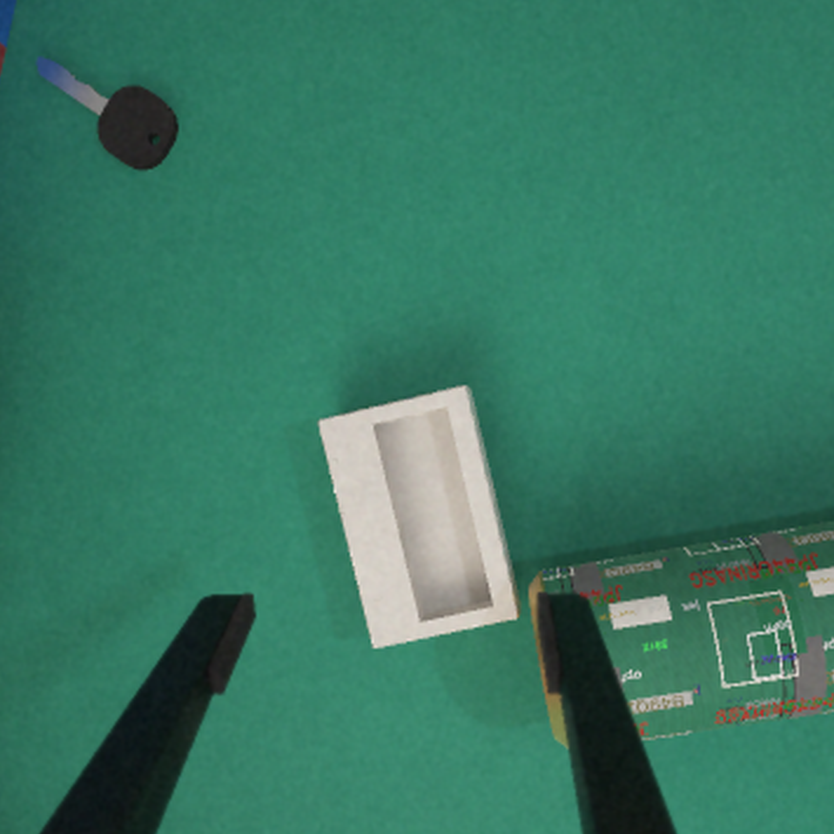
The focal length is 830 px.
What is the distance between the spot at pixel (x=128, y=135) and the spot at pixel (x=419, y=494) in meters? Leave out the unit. 0.15
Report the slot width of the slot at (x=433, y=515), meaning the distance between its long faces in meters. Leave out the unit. 0.02
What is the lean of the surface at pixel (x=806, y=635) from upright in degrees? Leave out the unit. 84
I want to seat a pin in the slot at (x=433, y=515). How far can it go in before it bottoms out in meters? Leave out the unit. 0.01
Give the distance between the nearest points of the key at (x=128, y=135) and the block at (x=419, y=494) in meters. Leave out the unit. 0.10
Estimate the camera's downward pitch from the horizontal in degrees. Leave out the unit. 82
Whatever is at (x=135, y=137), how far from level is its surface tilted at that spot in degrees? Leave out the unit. 1
